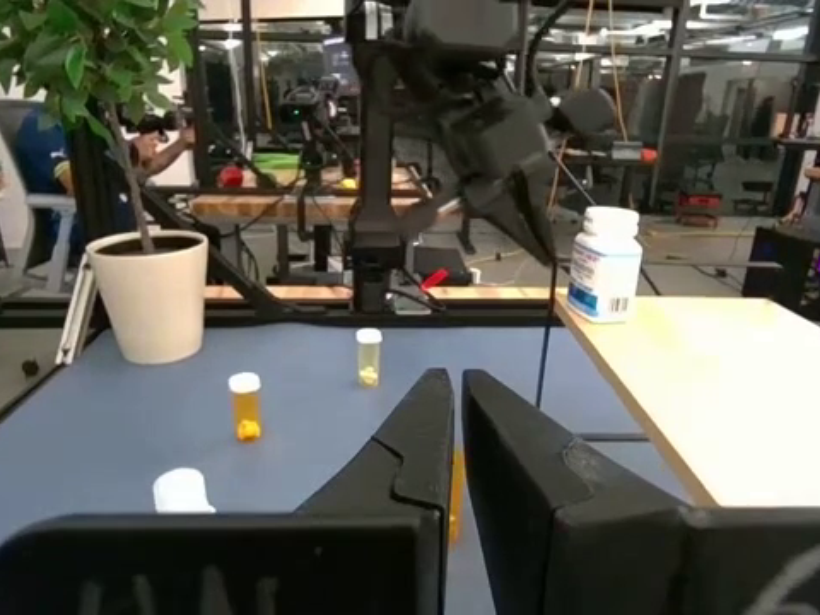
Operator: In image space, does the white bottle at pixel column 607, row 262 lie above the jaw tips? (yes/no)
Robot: Yes
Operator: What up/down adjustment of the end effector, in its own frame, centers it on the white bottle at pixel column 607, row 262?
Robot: Down 2.4 inches
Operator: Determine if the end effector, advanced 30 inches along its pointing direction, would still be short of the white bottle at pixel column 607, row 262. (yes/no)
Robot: No
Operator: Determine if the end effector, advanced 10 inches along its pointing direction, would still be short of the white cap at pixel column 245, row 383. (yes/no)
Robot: Yes
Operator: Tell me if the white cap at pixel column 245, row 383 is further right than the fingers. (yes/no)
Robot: No
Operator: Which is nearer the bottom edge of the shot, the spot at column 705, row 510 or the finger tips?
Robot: The spot at column 705, row 510
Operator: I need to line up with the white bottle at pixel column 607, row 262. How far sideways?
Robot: Right 5.1 inches
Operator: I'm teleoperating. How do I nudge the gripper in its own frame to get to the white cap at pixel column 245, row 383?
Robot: Left 6.5 inches, down 7.4 inches, forward 13.7 inches
